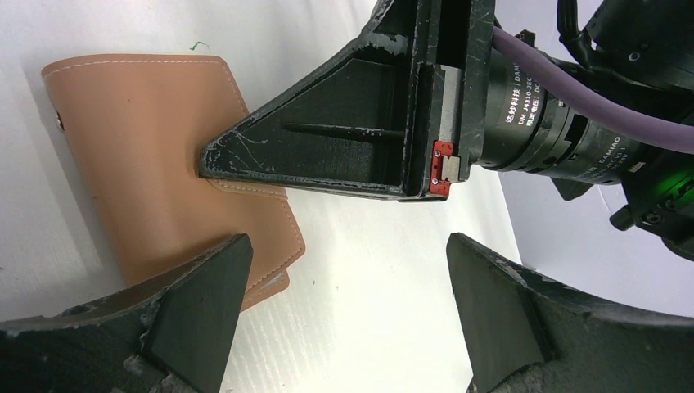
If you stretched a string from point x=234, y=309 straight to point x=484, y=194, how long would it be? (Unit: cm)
43.3 centimeters
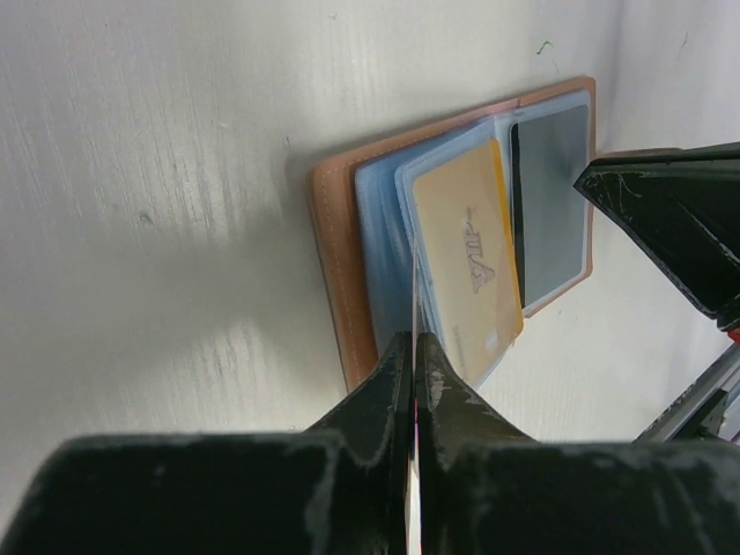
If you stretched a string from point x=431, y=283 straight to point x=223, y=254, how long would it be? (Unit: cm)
6.6 centimeters
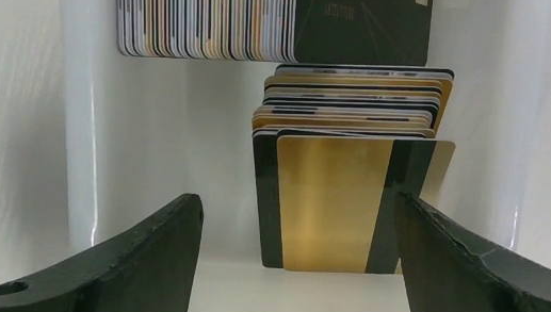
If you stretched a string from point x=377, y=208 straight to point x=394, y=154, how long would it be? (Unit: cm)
2.8 centimeters
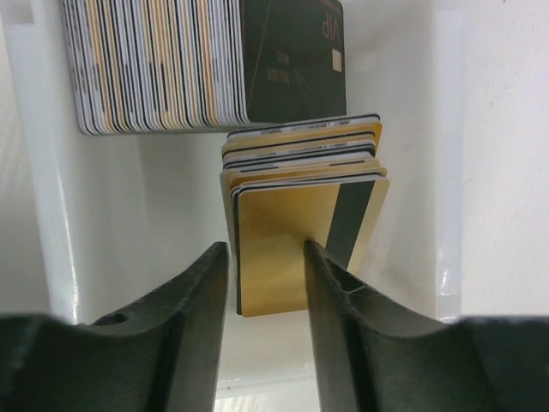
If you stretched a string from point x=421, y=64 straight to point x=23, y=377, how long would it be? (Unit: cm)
19.5 centimeters
